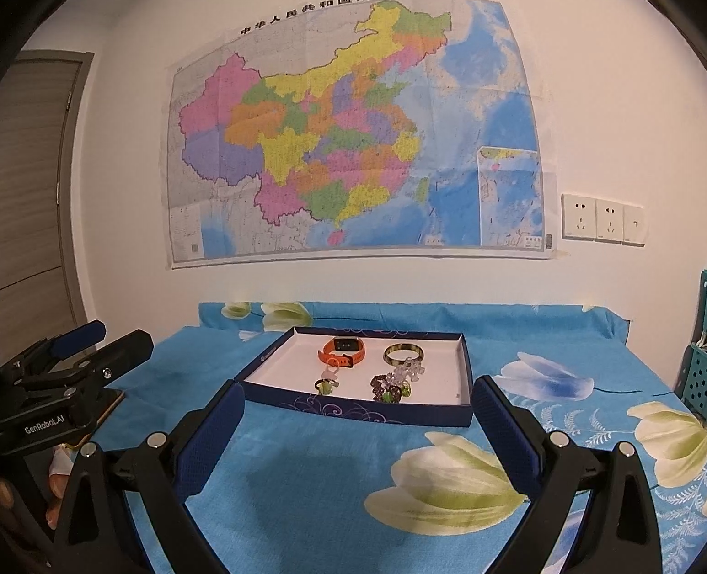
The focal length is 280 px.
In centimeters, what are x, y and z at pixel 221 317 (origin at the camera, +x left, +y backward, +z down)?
(32.5, -63.6, 7.1)

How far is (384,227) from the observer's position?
520 mm

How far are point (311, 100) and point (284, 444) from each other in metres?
0.600

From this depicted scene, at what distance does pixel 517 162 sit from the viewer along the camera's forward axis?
0.424m

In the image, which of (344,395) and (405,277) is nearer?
(344,395)

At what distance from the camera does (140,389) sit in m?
0.336

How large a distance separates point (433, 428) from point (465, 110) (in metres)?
0.528

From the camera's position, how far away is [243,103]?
1.702 ft

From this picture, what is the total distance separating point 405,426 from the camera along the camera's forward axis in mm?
275

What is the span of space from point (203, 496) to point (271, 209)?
1.739 ft

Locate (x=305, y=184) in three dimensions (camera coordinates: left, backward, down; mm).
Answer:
(97, -536, -207)

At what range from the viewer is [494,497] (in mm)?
163

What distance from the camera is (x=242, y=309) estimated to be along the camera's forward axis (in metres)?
0.623

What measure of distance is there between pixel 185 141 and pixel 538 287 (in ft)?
2.991

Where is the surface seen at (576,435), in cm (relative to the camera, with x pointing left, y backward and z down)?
(-23.8, -19.5, 15.4)

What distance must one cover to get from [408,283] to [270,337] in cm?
28.7

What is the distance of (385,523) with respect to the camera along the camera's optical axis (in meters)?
0.160

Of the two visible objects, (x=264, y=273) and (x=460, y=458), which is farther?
(x=264, y=273)

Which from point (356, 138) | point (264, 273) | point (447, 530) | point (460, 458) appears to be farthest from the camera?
point (264, 273)

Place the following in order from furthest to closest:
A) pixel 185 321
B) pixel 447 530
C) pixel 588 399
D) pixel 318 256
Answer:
pixel 185 321 → pixel 318 256 → pixel 588 399 → pixel 447 530

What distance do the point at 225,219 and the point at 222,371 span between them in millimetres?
370

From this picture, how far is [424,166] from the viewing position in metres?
0.471
